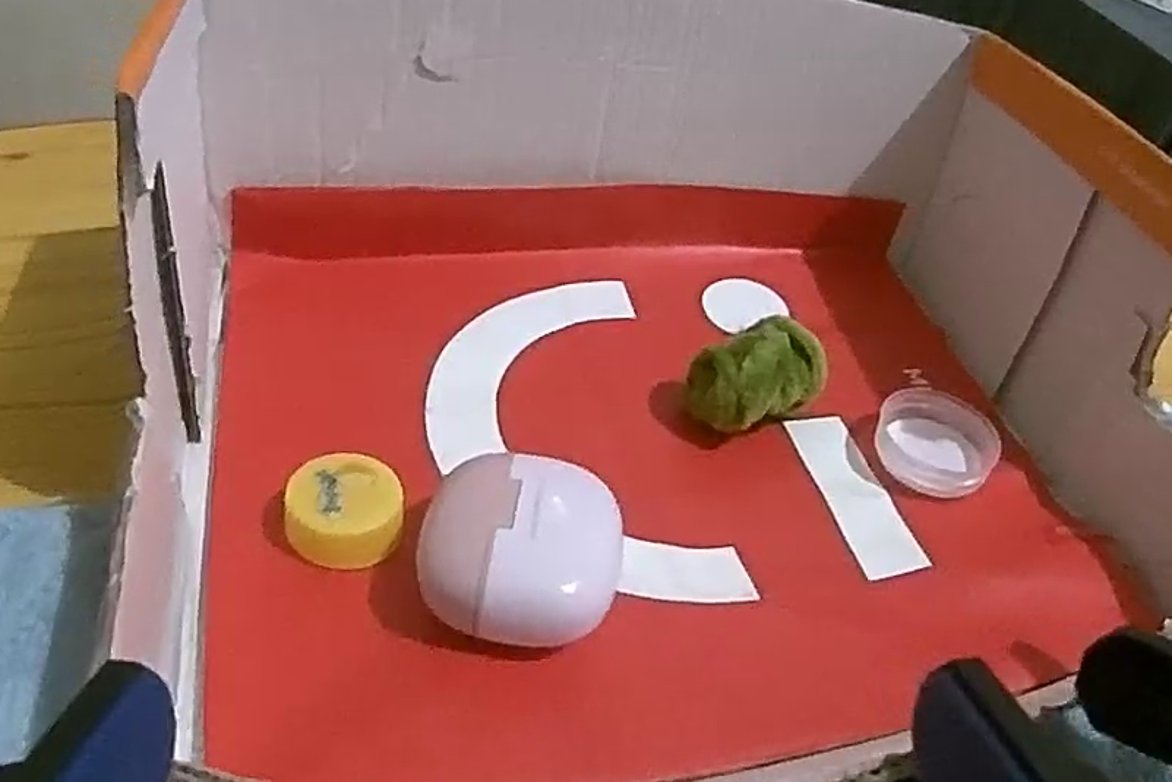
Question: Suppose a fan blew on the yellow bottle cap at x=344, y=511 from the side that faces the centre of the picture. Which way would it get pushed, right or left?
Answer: left

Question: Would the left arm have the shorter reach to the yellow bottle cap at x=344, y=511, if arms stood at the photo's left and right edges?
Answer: yes

